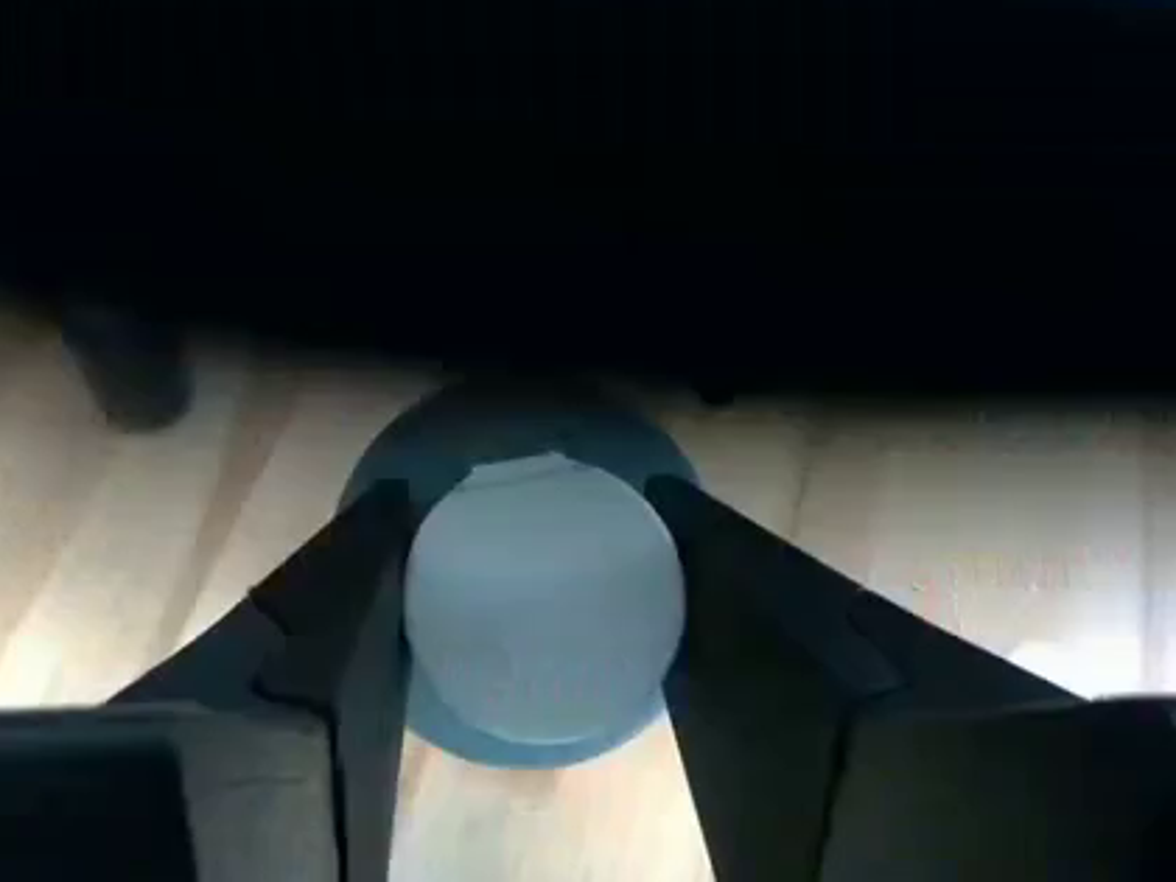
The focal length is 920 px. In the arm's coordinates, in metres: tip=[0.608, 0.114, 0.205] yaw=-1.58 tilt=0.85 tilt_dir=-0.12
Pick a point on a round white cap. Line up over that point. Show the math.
Round white cap: pixel (547, 606)
Where the gripper would land: (549, 525)
Offset right in the image ≈ -0.006 m
Offset up in the image ≈ -0.015 m
Image right, in the arm's axes = (cos(yaw), sin(yaw)) = (cos(-1.58), sin(-1.58)) = (-0.009, -1.000)
Image up, in the arm's axes = (-sin(yaw), cos(yaw)) = (1.000, -0.009)
Move = offset right × image right + offset up × image up = -0.006 × (-0.009, -1.000) + (-0.015) × (1.000, -0.009) = (-0.015, 0.006) m
Goal = tip + move = (0.608, 0.114) + (-0.015, 0.006) = (0.593, 0.120) m
Distance to move = √((-0.015)² + 0.006²) = 0.016 m
Lined up before the move (within 0.02 m)? 0.016 < 0.02, so yes
